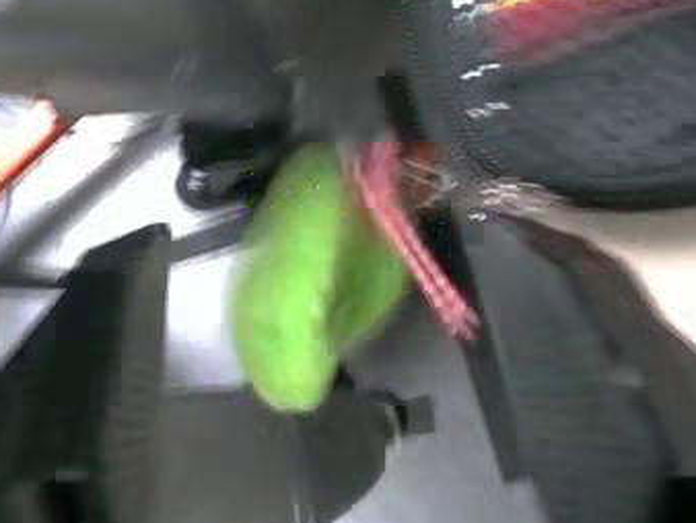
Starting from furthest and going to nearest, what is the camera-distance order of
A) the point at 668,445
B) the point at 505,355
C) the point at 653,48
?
the point at 653,48, the point at 505,355, the point at 668,445

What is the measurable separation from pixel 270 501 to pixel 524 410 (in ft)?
1.099

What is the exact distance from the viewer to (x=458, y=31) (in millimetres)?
195

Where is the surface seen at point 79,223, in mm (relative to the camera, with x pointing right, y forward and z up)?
(-322, 942, 45)

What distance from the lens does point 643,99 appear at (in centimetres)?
18.7

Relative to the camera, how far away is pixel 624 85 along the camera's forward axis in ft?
0.614

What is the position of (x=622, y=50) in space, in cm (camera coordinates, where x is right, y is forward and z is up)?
(6.2, 18.8, 4.8)

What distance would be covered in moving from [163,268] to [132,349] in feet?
0.077

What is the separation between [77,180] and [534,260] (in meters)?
0.924

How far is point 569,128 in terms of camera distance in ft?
0.624

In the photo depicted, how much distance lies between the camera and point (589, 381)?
0.080m

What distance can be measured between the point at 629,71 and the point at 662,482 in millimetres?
137

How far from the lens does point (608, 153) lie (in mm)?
190

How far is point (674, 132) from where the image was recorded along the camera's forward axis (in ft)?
0.612

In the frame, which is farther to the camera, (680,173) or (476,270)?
(680,173)

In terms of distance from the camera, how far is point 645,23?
0.618 feet

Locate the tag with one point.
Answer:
(305, 279)
